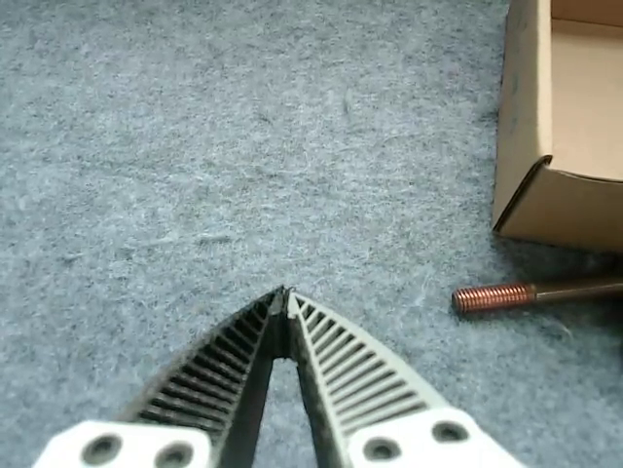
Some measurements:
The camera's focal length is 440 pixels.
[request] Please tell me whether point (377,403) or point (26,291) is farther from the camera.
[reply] point (26,291)
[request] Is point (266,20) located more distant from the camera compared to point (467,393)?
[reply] yes
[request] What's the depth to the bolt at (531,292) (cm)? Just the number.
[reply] 17.2
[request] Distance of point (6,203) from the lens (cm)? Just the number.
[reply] 21.5
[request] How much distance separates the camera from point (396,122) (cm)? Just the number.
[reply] 22.4
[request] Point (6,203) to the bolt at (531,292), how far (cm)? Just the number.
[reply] 24.2
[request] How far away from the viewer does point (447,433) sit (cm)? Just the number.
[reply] 7.5
